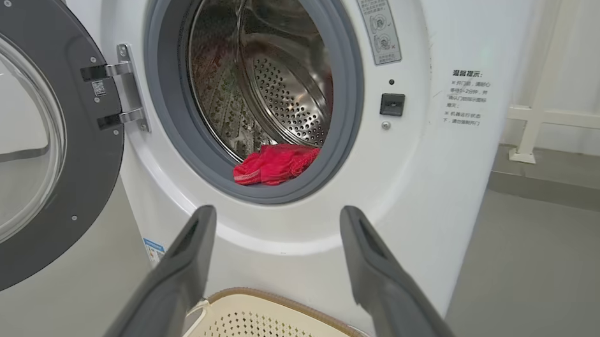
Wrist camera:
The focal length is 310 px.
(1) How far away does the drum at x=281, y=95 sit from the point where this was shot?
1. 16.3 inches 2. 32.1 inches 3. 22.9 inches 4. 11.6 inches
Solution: 2
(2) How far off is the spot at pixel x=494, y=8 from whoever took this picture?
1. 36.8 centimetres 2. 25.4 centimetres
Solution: 2
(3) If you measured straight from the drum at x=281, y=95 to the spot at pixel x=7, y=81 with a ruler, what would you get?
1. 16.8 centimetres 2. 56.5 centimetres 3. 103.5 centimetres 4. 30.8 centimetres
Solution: 2
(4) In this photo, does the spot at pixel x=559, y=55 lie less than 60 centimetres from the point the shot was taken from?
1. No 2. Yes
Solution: 1
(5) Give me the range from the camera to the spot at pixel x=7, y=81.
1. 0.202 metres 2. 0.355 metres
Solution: 2
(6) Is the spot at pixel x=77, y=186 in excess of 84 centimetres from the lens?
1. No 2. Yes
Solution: 1
